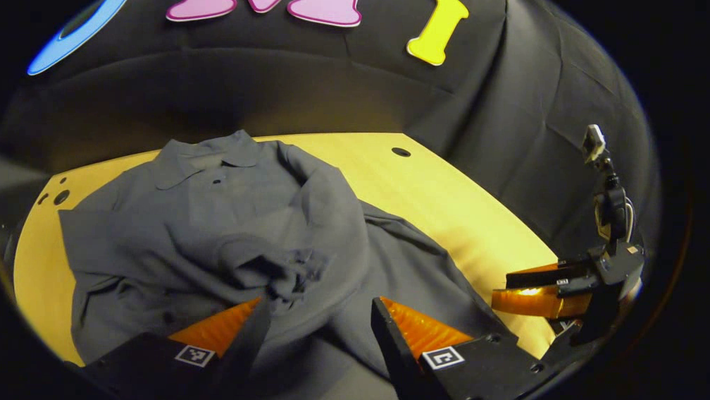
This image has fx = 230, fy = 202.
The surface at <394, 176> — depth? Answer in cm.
Close to 46.5 centimeters.
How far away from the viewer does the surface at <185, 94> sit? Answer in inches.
Roughly 11.6 inches.
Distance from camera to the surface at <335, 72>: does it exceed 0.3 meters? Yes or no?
Yes
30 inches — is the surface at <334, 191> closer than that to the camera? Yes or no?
Yes
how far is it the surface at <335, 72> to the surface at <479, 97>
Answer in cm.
Roughly 45.8 centimeters.
